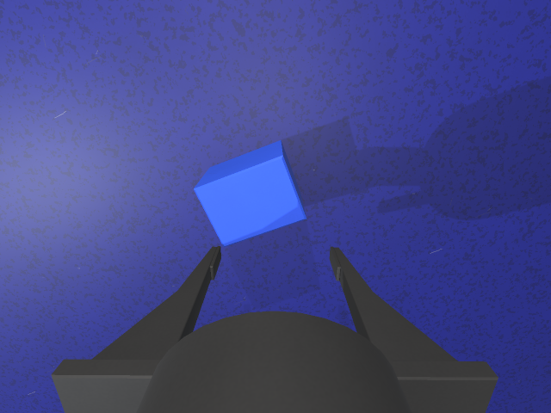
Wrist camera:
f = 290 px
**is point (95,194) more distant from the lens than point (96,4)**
yes

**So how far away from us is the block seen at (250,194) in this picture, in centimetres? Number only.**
14.5

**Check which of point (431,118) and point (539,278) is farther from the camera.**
point (539,278)

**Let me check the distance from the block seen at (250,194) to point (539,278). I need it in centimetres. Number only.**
22.5

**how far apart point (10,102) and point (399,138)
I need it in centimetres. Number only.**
22.5

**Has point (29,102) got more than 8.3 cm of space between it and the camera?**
yes

